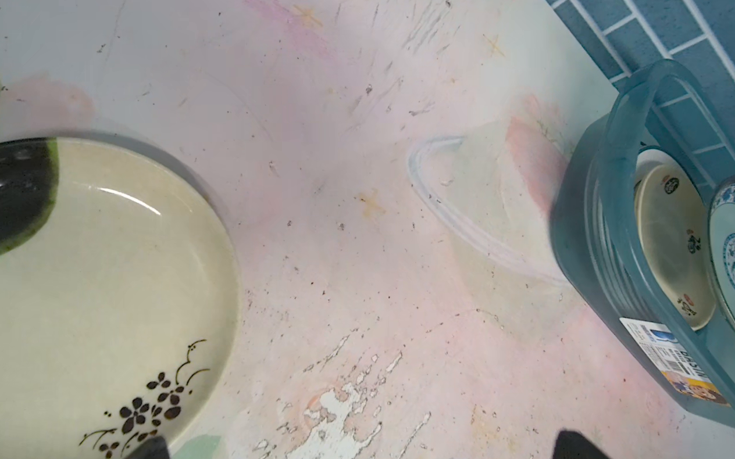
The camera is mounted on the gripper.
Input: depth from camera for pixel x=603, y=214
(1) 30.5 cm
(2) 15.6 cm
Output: 1
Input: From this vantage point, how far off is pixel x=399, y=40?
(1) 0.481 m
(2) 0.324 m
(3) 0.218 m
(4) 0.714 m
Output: 2
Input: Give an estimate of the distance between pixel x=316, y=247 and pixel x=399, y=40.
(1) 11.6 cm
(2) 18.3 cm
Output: 2
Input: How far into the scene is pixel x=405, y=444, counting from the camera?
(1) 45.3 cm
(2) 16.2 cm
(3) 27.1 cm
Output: 3
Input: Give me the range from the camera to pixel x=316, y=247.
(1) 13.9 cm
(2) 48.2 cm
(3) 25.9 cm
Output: 3
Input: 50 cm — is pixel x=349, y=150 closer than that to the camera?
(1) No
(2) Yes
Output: 2
